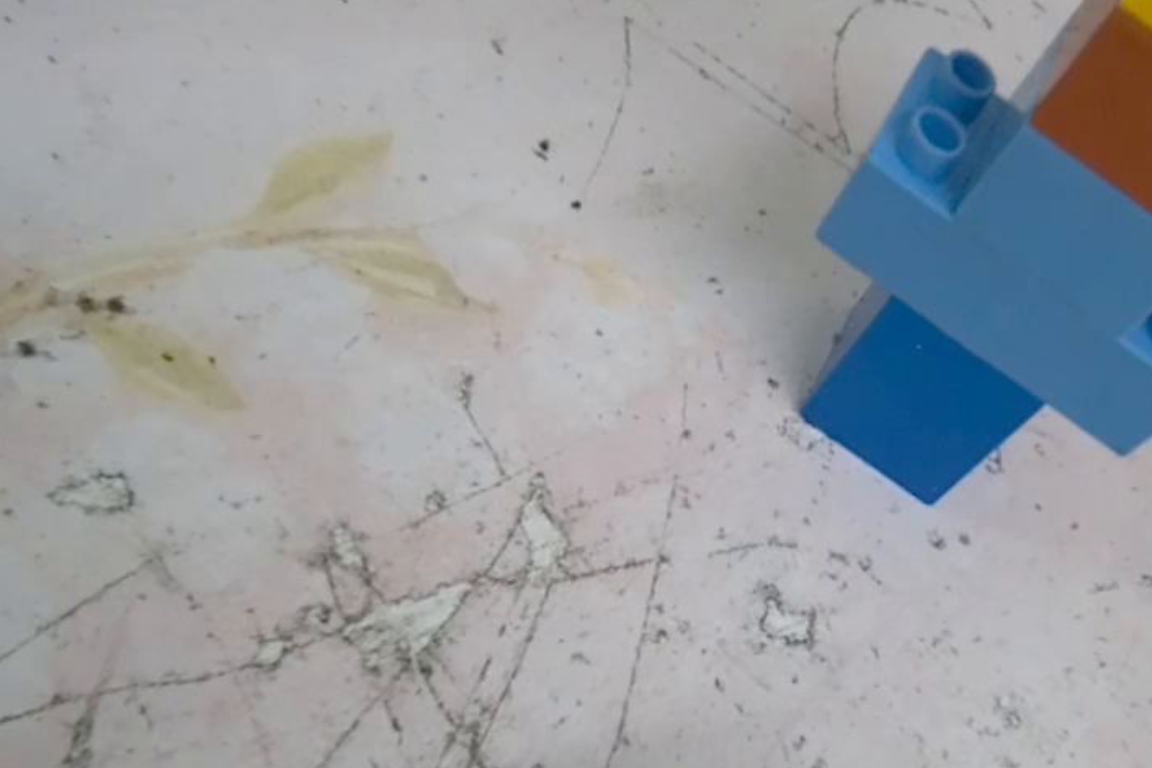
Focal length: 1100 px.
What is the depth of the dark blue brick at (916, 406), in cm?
20.0
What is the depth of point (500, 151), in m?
0.217
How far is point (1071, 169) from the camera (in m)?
0.152
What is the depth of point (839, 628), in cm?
19.9
